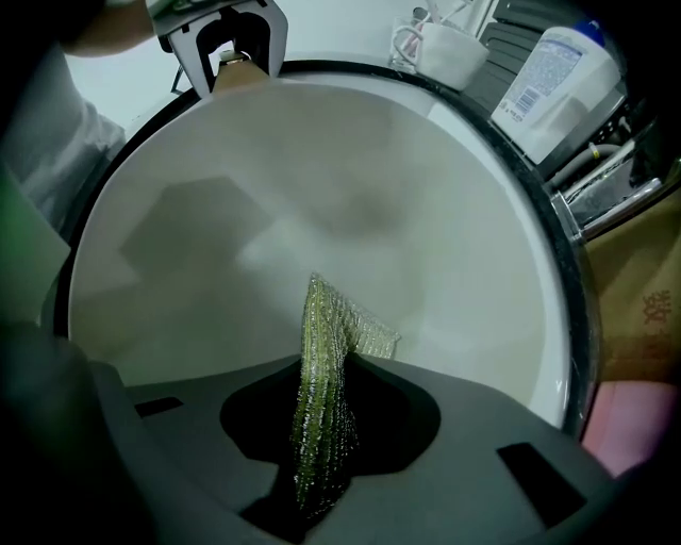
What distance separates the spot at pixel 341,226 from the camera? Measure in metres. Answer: 0.146
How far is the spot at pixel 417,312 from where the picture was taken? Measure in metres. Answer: 0.119
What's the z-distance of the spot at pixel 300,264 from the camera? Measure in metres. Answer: 0.134
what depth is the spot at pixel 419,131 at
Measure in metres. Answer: 0.102
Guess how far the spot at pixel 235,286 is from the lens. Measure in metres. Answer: 0.121
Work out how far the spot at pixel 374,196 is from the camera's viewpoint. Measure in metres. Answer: 0.147
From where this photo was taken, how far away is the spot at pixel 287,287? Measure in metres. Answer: 0.127
